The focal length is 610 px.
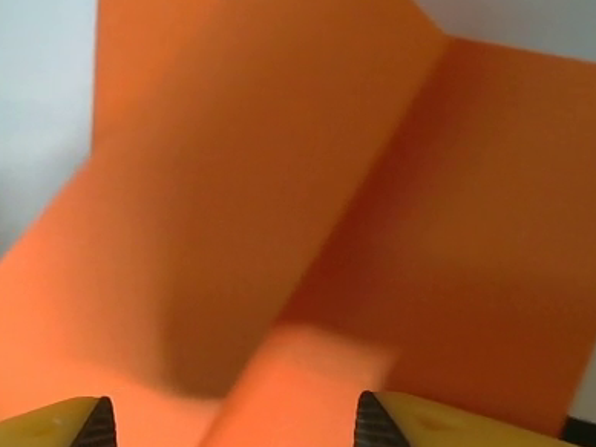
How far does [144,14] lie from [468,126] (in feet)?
0.202

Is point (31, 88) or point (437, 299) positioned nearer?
point (437, 299)

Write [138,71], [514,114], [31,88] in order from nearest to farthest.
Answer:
[514,114]
[138,71]
[31,88]

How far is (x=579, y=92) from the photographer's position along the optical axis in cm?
7.3

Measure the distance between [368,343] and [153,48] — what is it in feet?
0.208

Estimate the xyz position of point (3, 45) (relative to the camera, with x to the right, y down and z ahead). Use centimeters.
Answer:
(-6.9, -4.2, 13.4)

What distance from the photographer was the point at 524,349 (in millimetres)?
82

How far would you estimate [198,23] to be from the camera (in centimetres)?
10.0

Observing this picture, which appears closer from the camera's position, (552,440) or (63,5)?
(552,440)

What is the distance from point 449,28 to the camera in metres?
0.079

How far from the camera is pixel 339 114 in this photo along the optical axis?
7.6 centimetres

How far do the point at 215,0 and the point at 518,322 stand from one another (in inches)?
2.60

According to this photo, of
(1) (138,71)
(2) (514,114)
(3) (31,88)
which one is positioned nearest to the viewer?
(2) (514,114)

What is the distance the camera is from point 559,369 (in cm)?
8.1

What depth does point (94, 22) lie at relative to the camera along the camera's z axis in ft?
0.377

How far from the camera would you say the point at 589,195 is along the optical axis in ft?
0.246

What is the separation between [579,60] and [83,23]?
0.090 meters

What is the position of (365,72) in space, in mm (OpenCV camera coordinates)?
(8, -19, 76)

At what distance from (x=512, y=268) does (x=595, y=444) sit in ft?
0.080

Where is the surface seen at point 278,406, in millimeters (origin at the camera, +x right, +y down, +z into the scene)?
(-4, 31, 105)

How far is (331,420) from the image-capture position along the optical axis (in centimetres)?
10.1

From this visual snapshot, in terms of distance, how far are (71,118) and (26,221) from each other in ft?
0.115

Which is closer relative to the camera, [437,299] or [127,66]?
[437,299]
